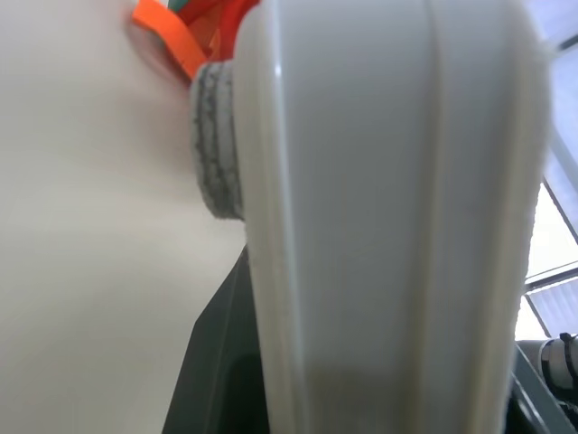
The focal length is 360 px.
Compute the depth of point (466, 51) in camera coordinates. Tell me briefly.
Along the camera's viewing axis, point (466, 51) is 4.8 cm out.
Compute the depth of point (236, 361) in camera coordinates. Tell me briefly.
Along the camera's viewing axis, point (236, 361) is 5.8 cm out.
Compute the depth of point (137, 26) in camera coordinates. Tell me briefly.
Along the camera's viewing axis, point (137, 26) is 29.8 cm out.
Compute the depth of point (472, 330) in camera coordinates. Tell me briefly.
Along the camera's viewing axis, point (472, 330) is 5.6 cm out.
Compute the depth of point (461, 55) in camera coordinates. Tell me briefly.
Along the camera's viewing axis, point (461, 55) is 4.8 cm out.
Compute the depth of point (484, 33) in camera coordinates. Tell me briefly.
Along the camera's viewing axis, point (484, 33) is 4.8 cm out.
